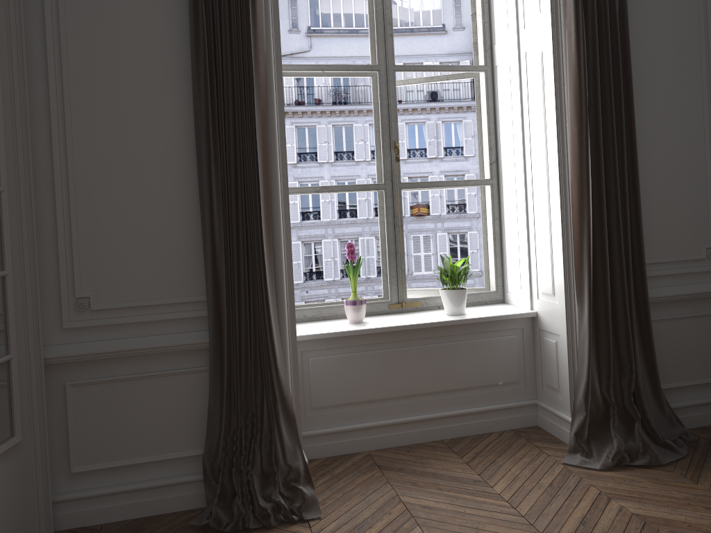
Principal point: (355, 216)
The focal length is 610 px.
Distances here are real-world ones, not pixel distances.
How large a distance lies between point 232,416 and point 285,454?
0.97ft

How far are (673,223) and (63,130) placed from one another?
3.25 meters

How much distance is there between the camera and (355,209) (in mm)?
6719

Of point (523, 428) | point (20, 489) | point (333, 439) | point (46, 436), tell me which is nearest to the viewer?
point (20, 489)

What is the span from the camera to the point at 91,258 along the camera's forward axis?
9.12 feet

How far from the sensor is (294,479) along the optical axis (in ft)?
9.19

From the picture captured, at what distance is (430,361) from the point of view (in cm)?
354

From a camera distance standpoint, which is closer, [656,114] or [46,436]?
[46,436]

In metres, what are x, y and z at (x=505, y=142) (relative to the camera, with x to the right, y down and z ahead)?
(0.95, -0.47, 3.87)

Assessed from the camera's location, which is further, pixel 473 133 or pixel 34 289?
pixel 473 133

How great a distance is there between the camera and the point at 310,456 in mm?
3350

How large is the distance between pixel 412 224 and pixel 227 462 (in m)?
4.34

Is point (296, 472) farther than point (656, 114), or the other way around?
point (656, 114)

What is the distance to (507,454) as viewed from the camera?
10.7 feet

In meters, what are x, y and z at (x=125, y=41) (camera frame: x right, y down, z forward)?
(-1.06, -0.81, 2.82)

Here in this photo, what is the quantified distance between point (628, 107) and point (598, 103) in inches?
8.2

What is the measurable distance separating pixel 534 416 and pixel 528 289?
75 cm

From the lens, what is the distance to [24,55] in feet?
8.59

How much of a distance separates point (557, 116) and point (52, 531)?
124 inches

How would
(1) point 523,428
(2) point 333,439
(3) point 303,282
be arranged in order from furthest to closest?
(3) point 303,282 → (1) point 523,428 → (2) point 333,439

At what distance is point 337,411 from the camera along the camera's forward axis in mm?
3409

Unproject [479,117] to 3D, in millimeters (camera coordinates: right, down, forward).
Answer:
(833, -666, 4122)

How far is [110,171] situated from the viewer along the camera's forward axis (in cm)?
280
